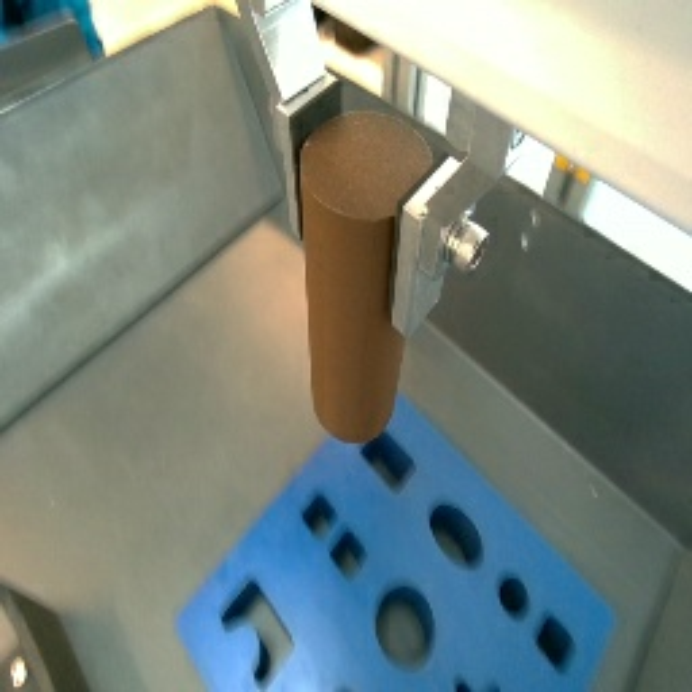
Estimate the distance between the camera and point (463, 44). 7.8 cm.
Along the viewing direction, how far away is point (417, 669)? 29.1 cm.
Which one is deeper in the image, point (360, 279) or point (68, 660)? Point (68, 660).
Which of these is closer to the viewer: point (282, 25) or point (22, 552)? Point (282, 25).
Distance from point (22, 552) to point (360, 279)? 42.0 cm.
How much distance separates the camera from point (401, 582)? 31.6 cm.
Point (463, 44) is how far from point (401, 582)? 29.7 cm.
